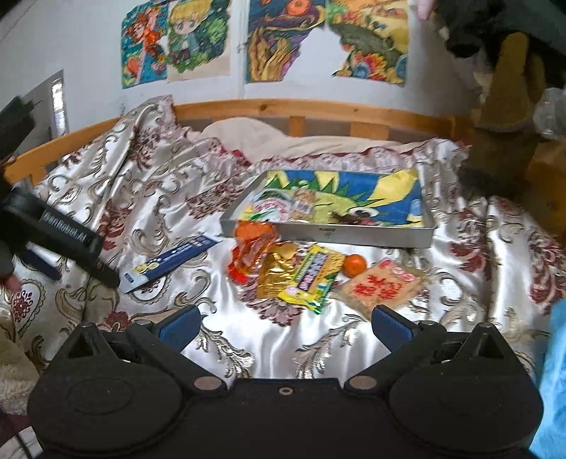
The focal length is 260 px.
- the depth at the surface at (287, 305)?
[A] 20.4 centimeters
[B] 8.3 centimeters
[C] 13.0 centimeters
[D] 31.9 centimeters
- [D] 31.9 centimeters
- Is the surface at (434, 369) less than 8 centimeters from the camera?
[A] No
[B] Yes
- [B] Yes
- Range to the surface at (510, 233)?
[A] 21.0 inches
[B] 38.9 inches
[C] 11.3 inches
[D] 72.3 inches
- [C] 11.3 inches
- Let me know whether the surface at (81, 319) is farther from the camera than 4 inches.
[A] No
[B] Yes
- [B] Yes
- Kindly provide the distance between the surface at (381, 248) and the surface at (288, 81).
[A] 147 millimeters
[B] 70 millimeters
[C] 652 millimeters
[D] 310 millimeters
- [C] 652 millimeters
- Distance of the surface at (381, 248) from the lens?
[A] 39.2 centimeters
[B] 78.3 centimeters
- [A] 39.2 centimeters
